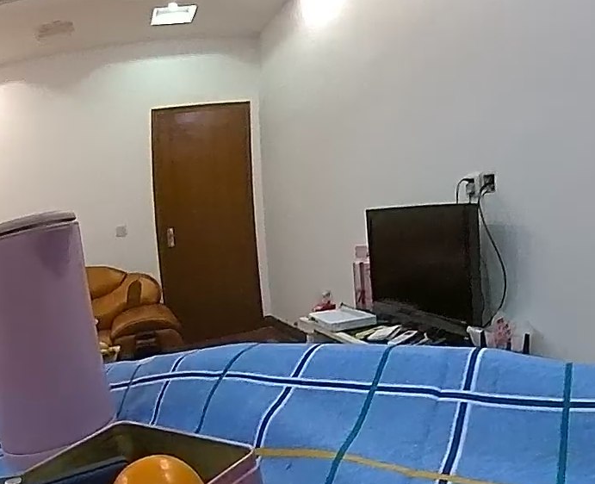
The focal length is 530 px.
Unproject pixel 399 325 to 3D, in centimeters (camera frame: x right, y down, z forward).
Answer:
(43.3, 35.5, 218.8)

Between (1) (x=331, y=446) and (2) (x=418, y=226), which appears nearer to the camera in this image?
(1) (x=331, y=446)

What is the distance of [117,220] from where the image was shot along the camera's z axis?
430.7cm

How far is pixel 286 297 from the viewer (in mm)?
4189

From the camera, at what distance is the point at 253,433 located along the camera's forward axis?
16.04 inches

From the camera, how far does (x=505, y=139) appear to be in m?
1.755

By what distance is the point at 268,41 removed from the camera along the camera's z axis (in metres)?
4.414

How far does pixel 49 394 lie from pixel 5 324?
0.259ft

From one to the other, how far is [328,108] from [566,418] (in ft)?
10.017

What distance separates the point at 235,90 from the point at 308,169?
1540mm

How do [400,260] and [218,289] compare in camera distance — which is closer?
[400,260]

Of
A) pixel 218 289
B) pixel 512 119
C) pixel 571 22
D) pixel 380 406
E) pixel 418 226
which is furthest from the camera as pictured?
pixel 218 289

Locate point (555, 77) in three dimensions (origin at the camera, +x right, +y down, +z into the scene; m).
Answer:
(0.769, -0.577, 1.518)

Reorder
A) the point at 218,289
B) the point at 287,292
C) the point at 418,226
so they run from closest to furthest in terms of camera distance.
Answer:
the point at 418,226, the point at 287,292, the point at 218,289

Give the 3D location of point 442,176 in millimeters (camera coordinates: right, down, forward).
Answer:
(576, -284, 2131)

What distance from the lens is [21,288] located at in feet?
1.474

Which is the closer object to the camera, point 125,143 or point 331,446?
point 331,446

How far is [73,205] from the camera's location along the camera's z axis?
13.739 ft

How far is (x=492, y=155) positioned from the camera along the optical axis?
1829mm

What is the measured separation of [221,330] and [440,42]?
3160 millimetres

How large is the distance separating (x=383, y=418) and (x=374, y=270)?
6.724ft

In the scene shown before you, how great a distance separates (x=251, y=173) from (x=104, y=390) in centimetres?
423.0

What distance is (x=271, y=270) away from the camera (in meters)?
4.525
